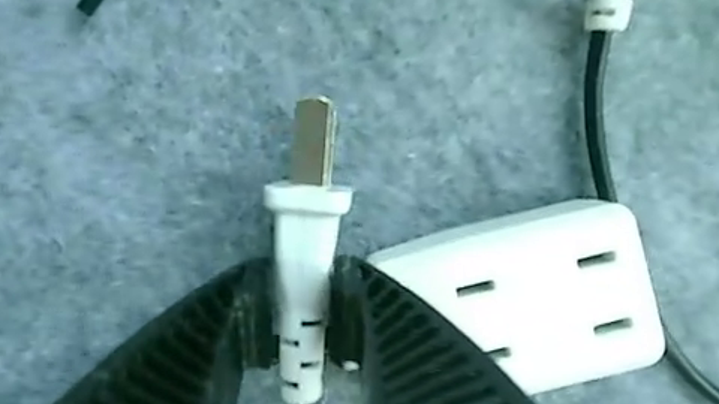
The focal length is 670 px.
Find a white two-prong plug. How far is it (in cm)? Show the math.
Pixel: (309, 207)
Edge pixels: (280, 379), (322, 99)
Apparent size = sqrt((322 - 280)^2 + (379 - 99)^2) = 283 px
True size: about 5.0 cm
Distance = focal length * true size / apparent size = 670 * 5.0 / 283 = 11.8 cm
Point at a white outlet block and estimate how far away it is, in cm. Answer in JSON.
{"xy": [545, 286], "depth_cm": 11.8}
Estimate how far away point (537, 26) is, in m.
0.14
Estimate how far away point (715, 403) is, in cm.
14.1
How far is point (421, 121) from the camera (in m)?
0.14
